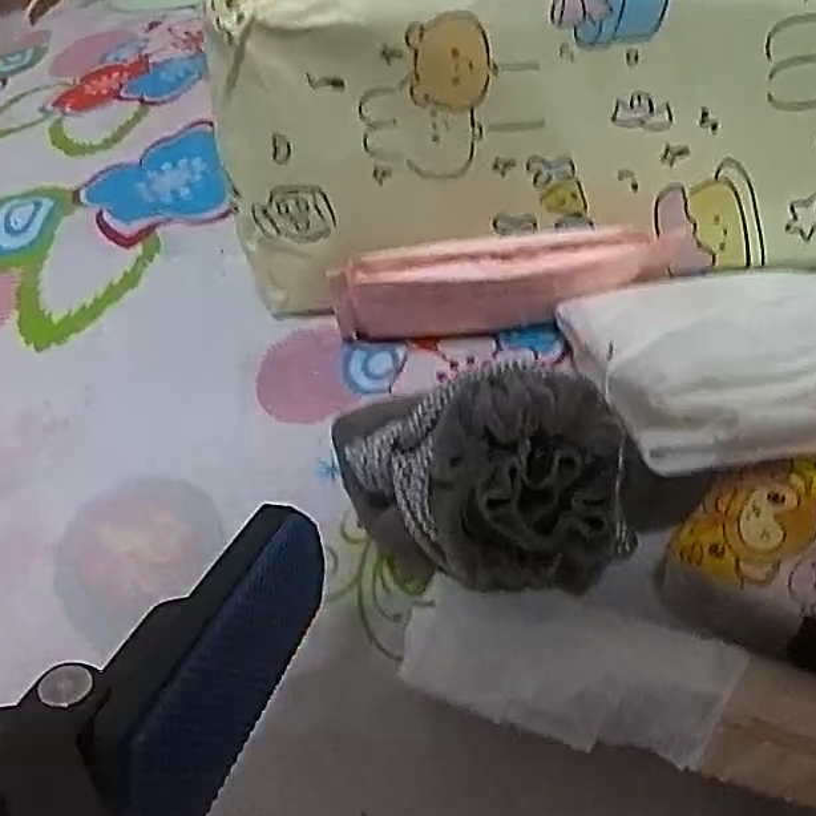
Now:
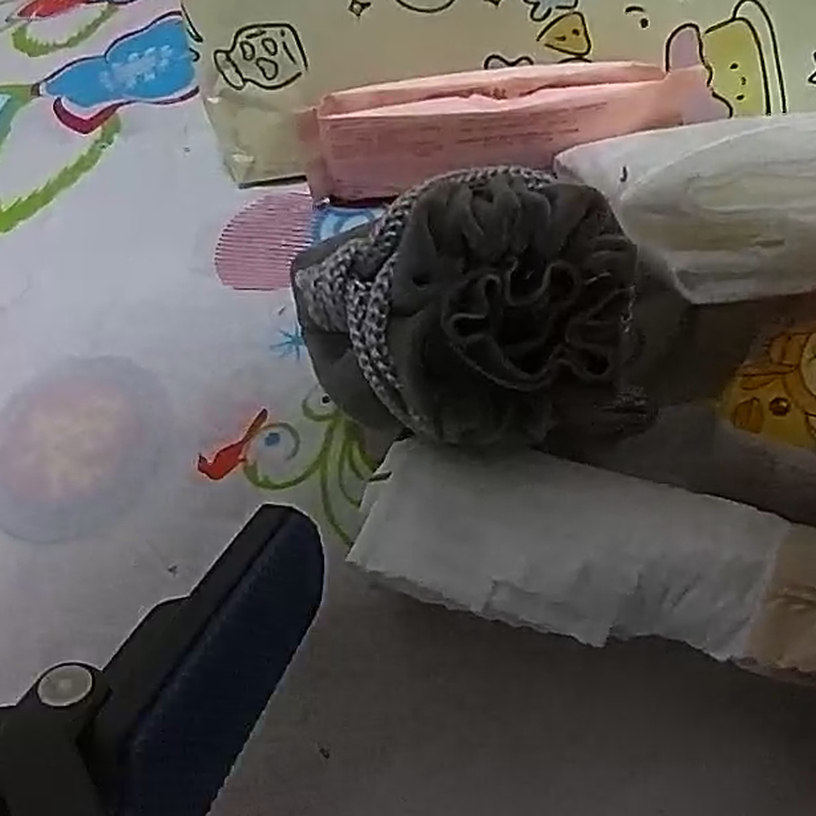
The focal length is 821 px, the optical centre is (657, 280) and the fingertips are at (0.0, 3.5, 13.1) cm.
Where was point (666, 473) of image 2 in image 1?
[647, 611]
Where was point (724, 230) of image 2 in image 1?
[687, 415]
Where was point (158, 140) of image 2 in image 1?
[197, 263]
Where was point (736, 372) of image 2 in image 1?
[689, 518]
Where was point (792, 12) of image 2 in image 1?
[769, 171]
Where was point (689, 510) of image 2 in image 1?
[666, 646]
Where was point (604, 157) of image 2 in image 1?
[596, 321]
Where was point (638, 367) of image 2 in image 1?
[618, 527]
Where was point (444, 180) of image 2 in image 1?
[466, 368]
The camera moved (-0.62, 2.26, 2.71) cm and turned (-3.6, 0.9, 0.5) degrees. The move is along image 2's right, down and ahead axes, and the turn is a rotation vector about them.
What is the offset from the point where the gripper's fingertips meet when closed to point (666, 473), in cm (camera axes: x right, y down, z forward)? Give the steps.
Same point in image 1: (647, 611)
Lens distortion: too large to triangulate
Depth by eye ≈ 12.5 cm
Right of the camera = (x − centre x) × depth / focal length = (666 − 657) × 12.5 / 821 = 0.1 cm
Down from the camera = (y − centre y) × depth / focal length = (473 − 280) × 12.5 / 821 = 2.9 cm
Offset = (right, down, depth) − fingertips = (0.1, 2.9, 12.5) − (0.0, 3.5, 13.1) = (0.1, -0.6, -0.6) cm
Would closing now pinch that exact spot? yes
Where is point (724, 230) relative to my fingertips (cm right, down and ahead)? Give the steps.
Same point in image 1: (687, 415)
Lens distortion: small
With the camera's turn undone = (687, 415) rotated by (3.6, -0.9, -0.5) degrees = (675, 362)
Parallax in y = 362 − 230 = 132 px
Pixels from centre = 362 − 280 = 82 px
Depth = (focal length × move down − pixels from centre × move ahead) / parallax = (821 × 2.26 − 82 × 2.71) / 132 = (1855.46 − 222.22) / 132 = 1633.24 / 132 = 12.4 cm
Right of the camera = (x − centre x) × depth / focal length = (724 − 657) × 12.4 / 821 = 1.0 cm
Down from the camera = (y − centre y) × depth / focal length = (230 − 280) × 12.4 / 821 = -0.8 cm
Offset = (right, down, depth) − fingertips = (1.0, -0.8, 12.4) − (0.0, 3.5, 13.1) = (1.0, -4.3, -0.7) cm
Would closing now pinch that exact spot? no
